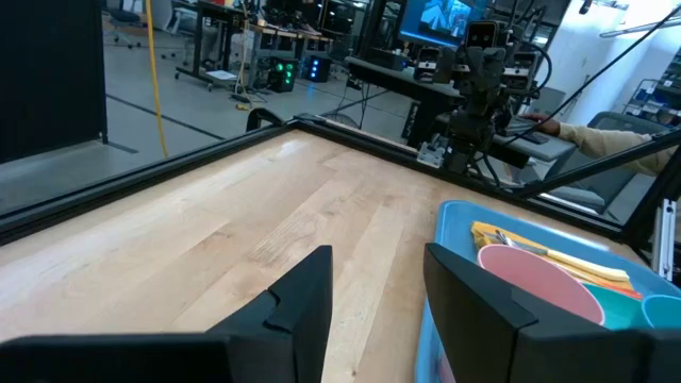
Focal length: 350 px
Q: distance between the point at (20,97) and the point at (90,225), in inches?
approx. 84.1 inches
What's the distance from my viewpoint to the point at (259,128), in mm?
approx. 736 millimeters
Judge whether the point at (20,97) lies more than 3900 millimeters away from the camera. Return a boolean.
false
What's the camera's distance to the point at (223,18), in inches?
approx. 141.3 inches
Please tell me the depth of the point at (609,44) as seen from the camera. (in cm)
approx. 394.4 centimeters
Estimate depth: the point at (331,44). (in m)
approx. 4.372 meters
